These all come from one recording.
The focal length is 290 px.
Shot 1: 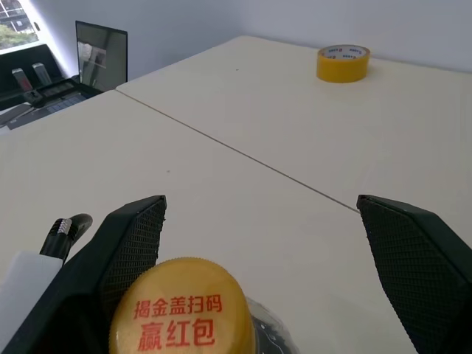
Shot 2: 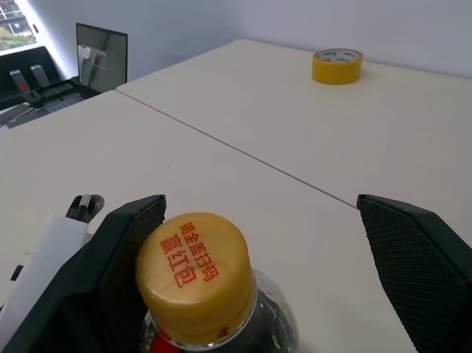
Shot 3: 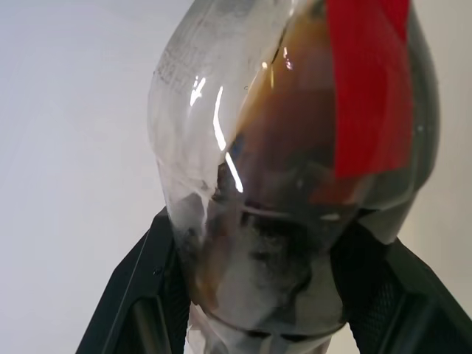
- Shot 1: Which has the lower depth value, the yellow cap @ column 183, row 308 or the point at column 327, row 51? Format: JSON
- {"value": "yellow cap @ column 183, row 308"}
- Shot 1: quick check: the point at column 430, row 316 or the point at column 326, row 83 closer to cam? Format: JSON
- {"value": "point at column 430, row 316"}
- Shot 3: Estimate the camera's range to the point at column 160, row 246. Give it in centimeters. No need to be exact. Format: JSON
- {"value_cm": 7}
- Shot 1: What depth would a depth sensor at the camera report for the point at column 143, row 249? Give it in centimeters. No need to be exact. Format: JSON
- {"value_cm": 8}
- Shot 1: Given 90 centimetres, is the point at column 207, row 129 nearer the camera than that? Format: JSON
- {"value": true}
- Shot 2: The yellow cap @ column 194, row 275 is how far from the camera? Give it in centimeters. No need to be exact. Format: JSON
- {"value_cm": 7}
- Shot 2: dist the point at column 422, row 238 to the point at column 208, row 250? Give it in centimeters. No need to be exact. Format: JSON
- {"value_cm": 5}
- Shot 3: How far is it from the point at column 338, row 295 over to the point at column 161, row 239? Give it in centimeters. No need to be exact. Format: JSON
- {"value_cm": 5}
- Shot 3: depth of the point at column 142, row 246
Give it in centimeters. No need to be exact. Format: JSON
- {"value_cm": 7}
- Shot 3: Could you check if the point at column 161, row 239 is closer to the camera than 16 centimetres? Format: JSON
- {"value": true}
